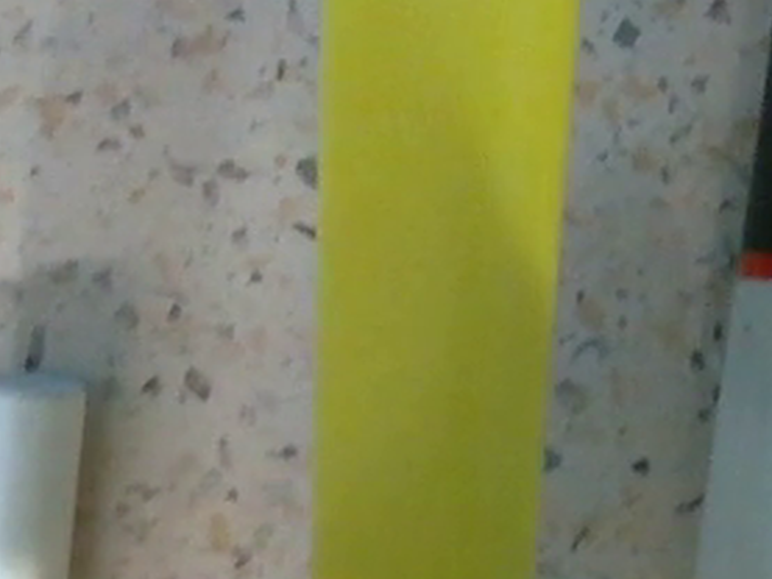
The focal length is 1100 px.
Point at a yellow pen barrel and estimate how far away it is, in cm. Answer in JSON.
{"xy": [447, 34], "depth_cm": 6.0}
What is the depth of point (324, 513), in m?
0.07
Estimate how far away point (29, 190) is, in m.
0.11
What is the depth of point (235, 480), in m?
0.11
